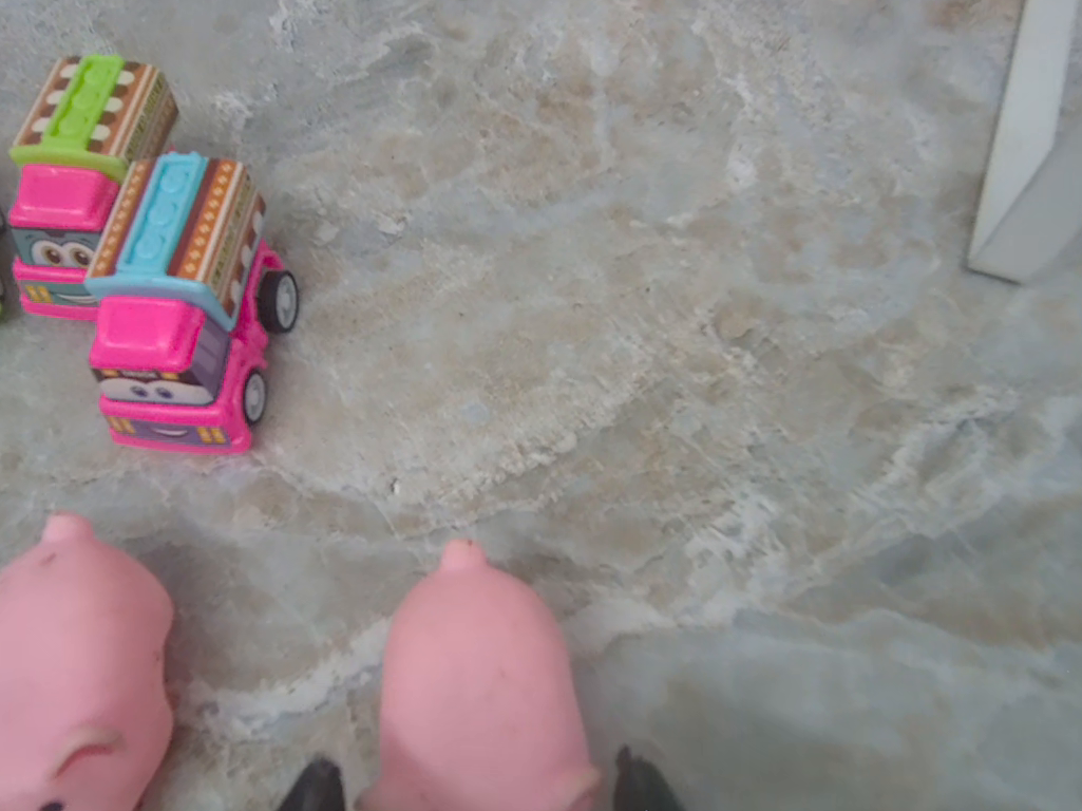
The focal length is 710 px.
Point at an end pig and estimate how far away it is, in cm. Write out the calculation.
Pixel: (482, 695)
Edge pixels: (379, 721), (591, 758)
Span in pixels = sqrt((591 - 379)^2 + (758 - 721)^2) = 215 px
Real span ≈ 2.7 cm
Distance = focal length * real span / span in pixels = 710 * 2.7 / 215 = 8.9 cm
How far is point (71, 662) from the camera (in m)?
0.109
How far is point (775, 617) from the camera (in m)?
0.126
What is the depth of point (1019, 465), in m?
0.135
